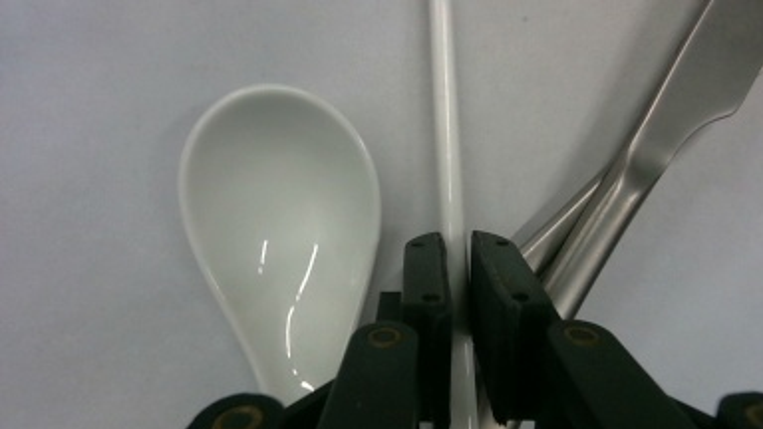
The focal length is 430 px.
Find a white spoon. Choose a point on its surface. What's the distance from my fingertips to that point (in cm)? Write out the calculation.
Where the fingertips would meet: pixel (457, 267), depth ≈ 11.4 cm
White spoon: pixel (279, 191), depth ≈ 10.7 cm
Forward = object depth - fingertip depth = 10.7 - 11.4 = -0.7 cm
Right of the fingertips ≈ -4.5 cm
Down from the fingertips ≈ -1.9 cm
Total distance = √(forward² + right² + down²) = √((-0.7)² + (-4.5)² + (-1.9)²) = 4.9 cm
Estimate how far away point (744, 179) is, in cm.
13.1
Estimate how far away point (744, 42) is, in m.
0.112
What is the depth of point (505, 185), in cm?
12.0
